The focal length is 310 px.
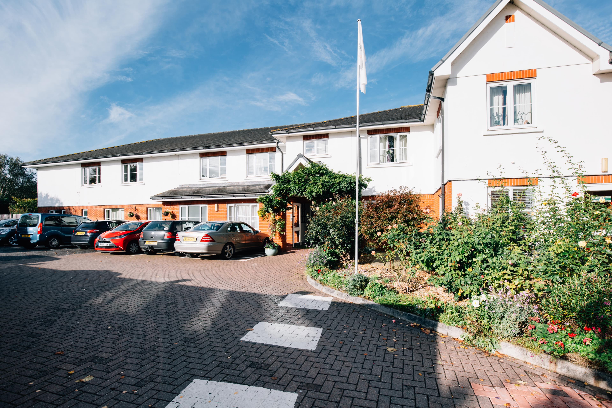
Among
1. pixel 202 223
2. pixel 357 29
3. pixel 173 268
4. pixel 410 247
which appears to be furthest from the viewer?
pixel 202 223

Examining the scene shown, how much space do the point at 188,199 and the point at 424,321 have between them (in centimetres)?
1613

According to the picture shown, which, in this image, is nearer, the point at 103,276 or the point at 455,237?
the point at 455,237

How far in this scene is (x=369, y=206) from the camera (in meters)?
9.61

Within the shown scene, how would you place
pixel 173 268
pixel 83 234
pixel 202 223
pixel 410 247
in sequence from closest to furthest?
1. pixel 410 247
2. pixel 173 268
3. pixel 202 223
4. pixel 83 234

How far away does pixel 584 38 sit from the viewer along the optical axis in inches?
363

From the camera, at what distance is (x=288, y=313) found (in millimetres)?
5879

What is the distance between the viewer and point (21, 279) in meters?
8.59

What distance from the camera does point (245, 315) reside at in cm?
573

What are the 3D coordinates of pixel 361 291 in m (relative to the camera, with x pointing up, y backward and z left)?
(-1.89, -6.79, -1.19)

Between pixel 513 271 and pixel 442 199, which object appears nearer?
pixel 513 271

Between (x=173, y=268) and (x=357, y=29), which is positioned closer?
(x=357, y=29)

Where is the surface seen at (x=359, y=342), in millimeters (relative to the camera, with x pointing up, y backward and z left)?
(-2019, -4551, -782)

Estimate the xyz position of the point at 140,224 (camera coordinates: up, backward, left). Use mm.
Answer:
(-989, -14992, 7920)

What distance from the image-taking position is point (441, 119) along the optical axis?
11.9 metres

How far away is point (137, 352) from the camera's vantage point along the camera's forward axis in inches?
165

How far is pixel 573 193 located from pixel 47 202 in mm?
30156

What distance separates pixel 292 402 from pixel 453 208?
8708 mm

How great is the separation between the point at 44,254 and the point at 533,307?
723 inches

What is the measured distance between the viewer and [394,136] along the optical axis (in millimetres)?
15648

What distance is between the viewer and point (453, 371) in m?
3.76

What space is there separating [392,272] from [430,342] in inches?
143

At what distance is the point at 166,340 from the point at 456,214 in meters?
6.25
